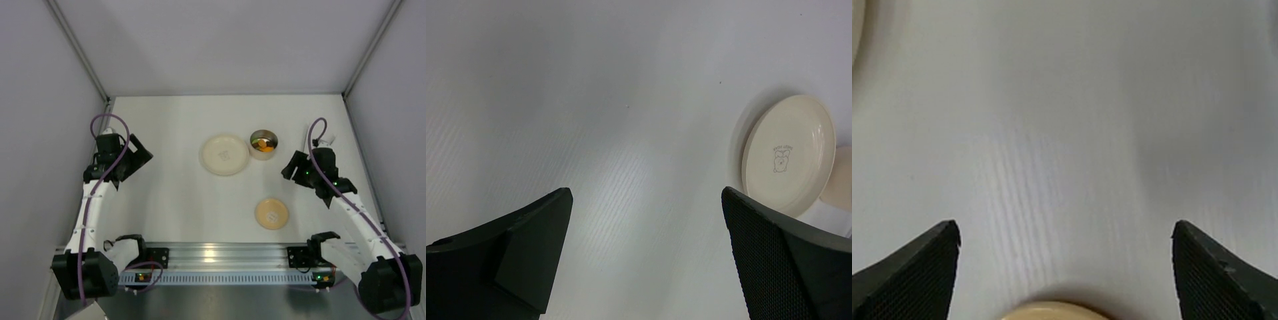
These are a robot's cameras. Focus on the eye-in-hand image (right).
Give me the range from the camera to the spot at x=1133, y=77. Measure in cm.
23.5 centimeters

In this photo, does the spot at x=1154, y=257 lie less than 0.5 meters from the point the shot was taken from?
yes

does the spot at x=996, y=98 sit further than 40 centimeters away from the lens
no

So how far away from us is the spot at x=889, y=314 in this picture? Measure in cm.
9.1 centimeters

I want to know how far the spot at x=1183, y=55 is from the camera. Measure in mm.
225 millimeters

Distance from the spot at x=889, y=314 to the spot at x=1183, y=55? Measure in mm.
173 millimeters

